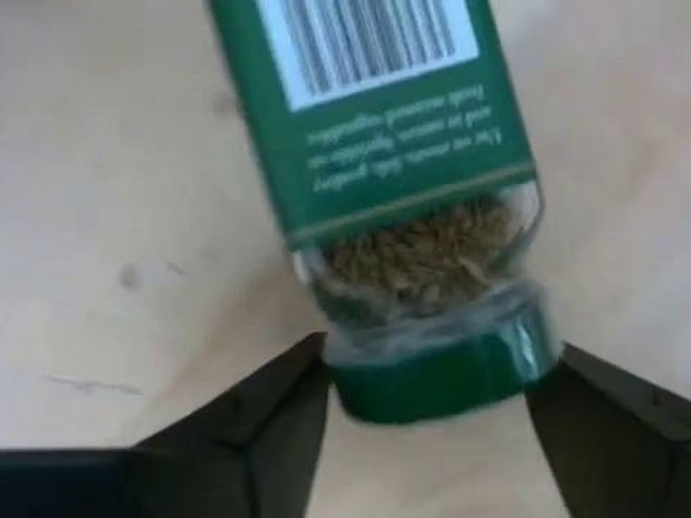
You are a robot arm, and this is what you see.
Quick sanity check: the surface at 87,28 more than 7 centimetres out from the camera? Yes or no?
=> Yes.
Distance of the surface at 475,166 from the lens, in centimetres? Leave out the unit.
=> 7.1
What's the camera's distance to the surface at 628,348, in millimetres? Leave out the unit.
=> 109
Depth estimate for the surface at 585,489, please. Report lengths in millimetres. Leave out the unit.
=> 76
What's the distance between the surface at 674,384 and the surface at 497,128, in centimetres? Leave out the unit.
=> 8.7
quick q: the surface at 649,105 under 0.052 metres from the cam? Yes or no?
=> No.
